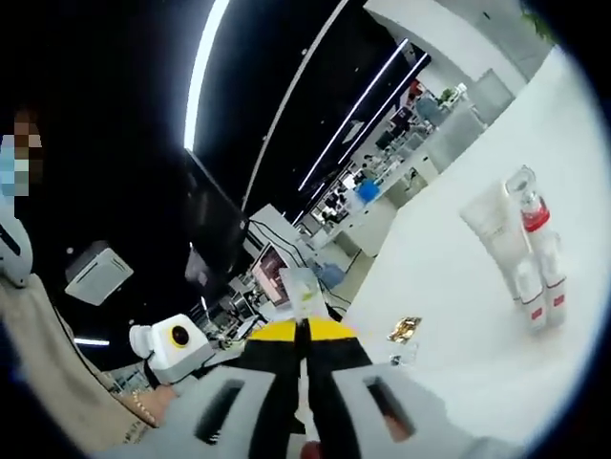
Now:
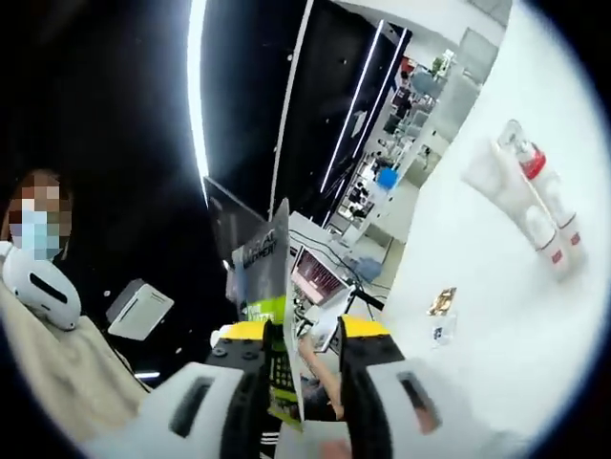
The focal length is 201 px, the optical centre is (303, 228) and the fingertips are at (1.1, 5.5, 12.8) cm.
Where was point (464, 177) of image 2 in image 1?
[461, 212]
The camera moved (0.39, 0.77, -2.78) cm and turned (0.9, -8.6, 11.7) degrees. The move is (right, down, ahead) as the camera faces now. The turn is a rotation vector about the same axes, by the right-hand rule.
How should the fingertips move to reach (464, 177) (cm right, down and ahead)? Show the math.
Same point in image 1: (461, 212)
Lens distortion: too large to triangulate
Depth by eye ≈ 15.7 cm
Right of the camera ≈ 17.0 cm
Down from the camera ≈ -5.5 cm
Offset = (right, down, depth) - fingertips = (17.0, -5.5, 15.7) - (1.1, 5.5, 12.8) = (15.9, -11.0, 2.9) cm
Would the fingertips close on that exact spot? no
